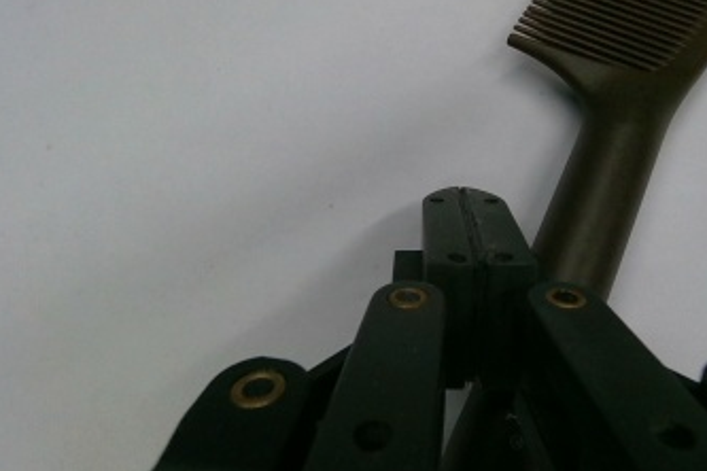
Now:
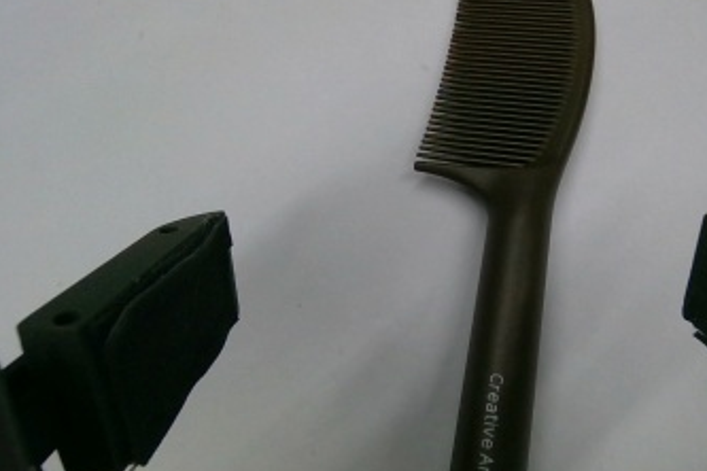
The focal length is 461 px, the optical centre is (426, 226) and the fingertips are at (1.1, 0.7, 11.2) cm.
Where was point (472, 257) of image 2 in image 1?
[554, 163]
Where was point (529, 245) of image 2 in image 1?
[630, 160]
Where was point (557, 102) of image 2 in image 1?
[703, 5]
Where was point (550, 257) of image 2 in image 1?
[650, 186]
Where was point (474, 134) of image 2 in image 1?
[590, 22]
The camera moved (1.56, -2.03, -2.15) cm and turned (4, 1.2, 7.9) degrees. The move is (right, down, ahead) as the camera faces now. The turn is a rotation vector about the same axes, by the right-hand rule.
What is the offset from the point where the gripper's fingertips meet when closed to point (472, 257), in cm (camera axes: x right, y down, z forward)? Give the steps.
Match in image 1: (554, 163)
Lens distortion: small
With the camera's turn undone = (554, 163) rotated by (-4, -1.2, -7.9) degrees = (535, 180)
Disparity in y = 180 - 257 = -77 px
Pixels from centre = 180 - 226 = -46 px
Depth = (focal length · move down - pixels from centre · move ahead) / disparity = (461 · (-2.03) - (-46) · (-2.15)) / (-77) = (-935.83 - 98.9) / (-77) = -1034.73 / (-77) = 13.4 cm
Right of the camera = (x - centre x) · depth / focal length = (472 - 426) · 13.4 / 461 = 1.3 cm
Down from the camera = (y - centre y) · depth / focal length = (257 - 226) · 13.4 / 461 = 0.9 cm
Offset = (right, down, depth) - fingertips = (1.3, 0.9, 13.4) - (1.1, 0.7, 11.2) = (0.2, 0.2, 2.2) cm
Between the fingers? no
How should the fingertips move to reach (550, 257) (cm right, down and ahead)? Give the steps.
Match in image 1: (650, 186)
Lens distortion: small
With the camera's turn undone = (650, 186) rotated by (-4, -1.2, -7.9) degrees = (632, 189)
Disparity in x = 632 - 550 = 82 px
Pixels from centre = 632 - 426 = 206 px
Depth = (focal length · move right - pixels from centre · move ahead) / disparity = (461 · 1.56 - 206 · (-2.15)) / 82 = (719.16 - (-442.9)) / 82 = 1162.06 / 82 = 14.2 cm
Right of the camera = (x - centre x) · depth / focal length = (550 - 426) · 14.2 / 461 = 3.8 cm
Down from the camera = (y - centre y) · depth / focal length = (257 - 226) · 14.2 / 461 = 1.0 cm
Offset = (right, down, depth) - fingertips = (3.8, 1.0, 14.2) - (1.1, 0.7, 11.2) = (2.7, 0.3, 3.0) cm
Between the fingers? no
